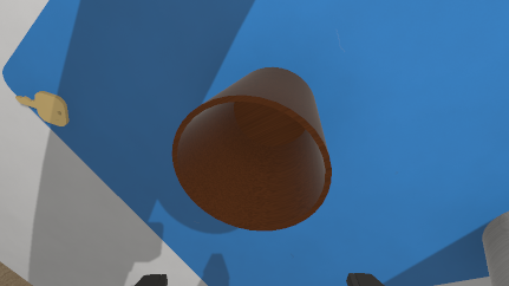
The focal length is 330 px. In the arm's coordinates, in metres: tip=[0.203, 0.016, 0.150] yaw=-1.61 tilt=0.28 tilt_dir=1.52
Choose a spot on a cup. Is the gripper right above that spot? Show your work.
Cup: pixel (255, 153)
Going straight down, the gripper lands at: (299, 109)
Error right in the image ≈ -0.026 m
Error up in the image ≈ -0.032 m
Image right, in the arm's axes = (cos(yaw), sin(yaw)) = (cos(-1.61), sin(-1.61)) = (-0.039, -0.999)
Image up, in the arm's axes = (-sin(yaw), cos(yaw)) = (0.999, -0.039)
Move = error right × image right + error up × image up = -0.026 × (-0.039, -0.999) + (-0.032) × (0.999, -0.039) = (-0.031, 0.027) m
Goal = tip + move = (0.203, 0.016) + (-0.031, 0.027) = (0.172, 0.043) m
Distance to move = √((-0.031)² + 0.027²) = 0.041 m
Lined up (within 0.02 m)? 0.041 ≥ 0.02, so no
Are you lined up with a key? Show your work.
Key: pixel (47, 106)
Going straight down, the gripper lands at: (299, 109)
Error right in the image ≈ -0.206 m
Error up in the image ≈ -0.023 m
Image right, in the arm's axes = (cos(yaw), sin(yaw)) = (cos(-1.61), sin(-1.61)) = (-0.039, -0.999)
Image up, in the arm's axes = (-sin(yaw), cos(yaw)) = (0.999, -0.039)
Move = error right × image right + error up × image up = -0.206 × (-0.039, -0.999) + (-0.023) × (0.999, -0.039) = (-0.015, 0.207) m
Goal = tip + move = (0.203, 0.016) + (-0.015, 0.207) = (0.188, 0.223) m
Distance to move = √((-0.015)² + 0.207²) = 0.208 m
Lined up (within 0.02 m)? 0.208 ≥ 0.02, so no
